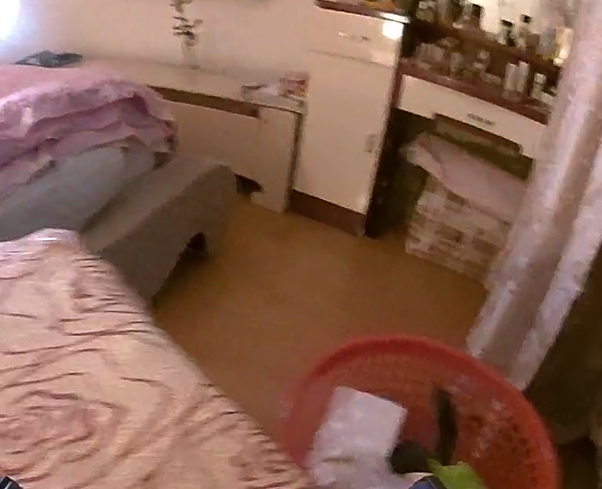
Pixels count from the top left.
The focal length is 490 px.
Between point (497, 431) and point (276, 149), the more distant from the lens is point (276, 149).
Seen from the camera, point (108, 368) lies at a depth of 24.4cm.
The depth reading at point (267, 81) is 194.5cm.
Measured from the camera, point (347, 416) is 36.2cm away.
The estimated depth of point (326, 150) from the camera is 167.9cm.
